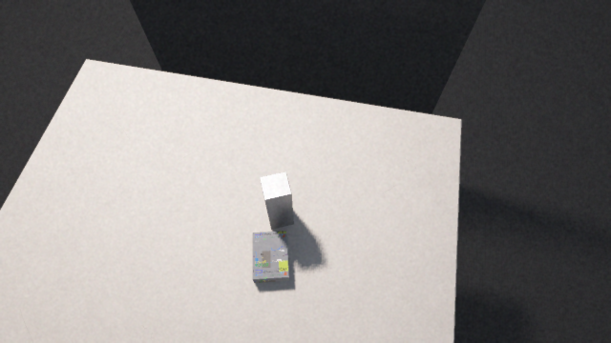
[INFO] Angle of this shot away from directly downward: 27°
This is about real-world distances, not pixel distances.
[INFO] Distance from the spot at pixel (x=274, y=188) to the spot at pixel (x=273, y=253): 129 millimetres
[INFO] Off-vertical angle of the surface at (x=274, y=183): 90°
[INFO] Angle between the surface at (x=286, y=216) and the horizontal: 90°
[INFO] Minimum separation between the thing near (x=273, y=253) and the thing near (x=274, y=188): 12 millimetres
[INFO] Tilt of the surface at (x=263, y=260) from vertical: 90°
